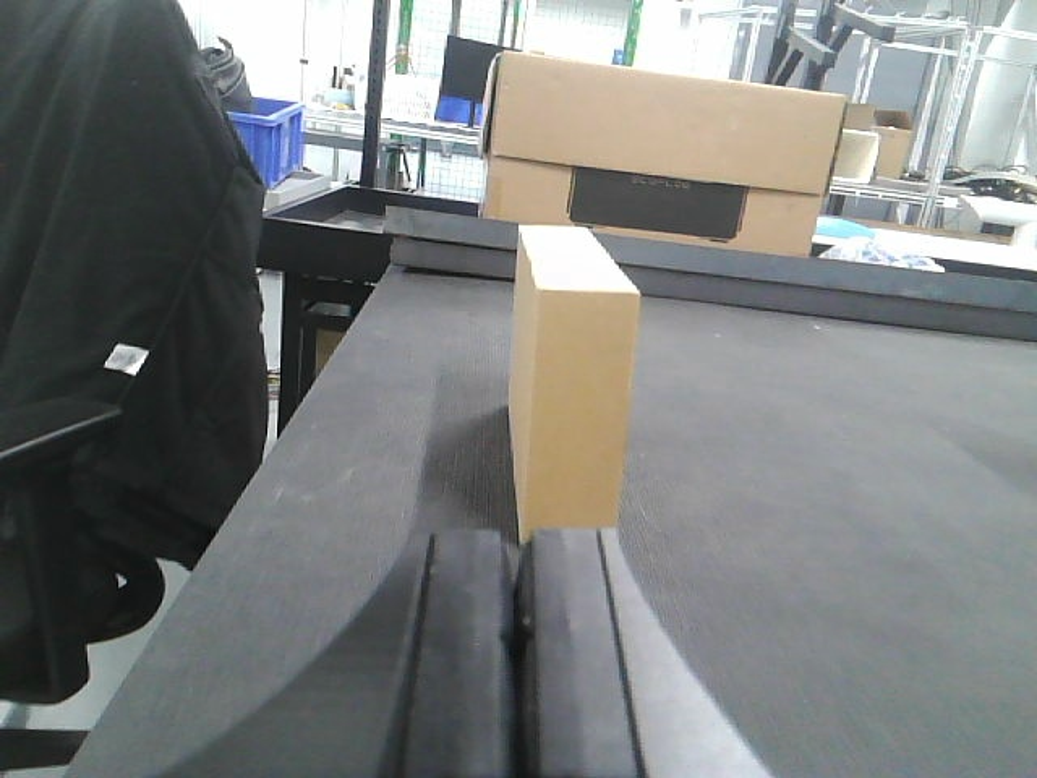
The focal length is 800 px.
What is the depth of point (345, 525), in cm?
41.1
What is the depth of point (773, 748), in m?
0.29
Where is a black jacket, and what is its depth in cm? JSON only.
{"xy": [132, 190], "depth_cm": 87.5}
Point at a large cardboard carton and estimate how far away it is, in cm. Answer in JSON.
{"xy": [674, 158], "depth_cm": 101.3}
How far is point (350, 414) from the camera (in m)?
0.56
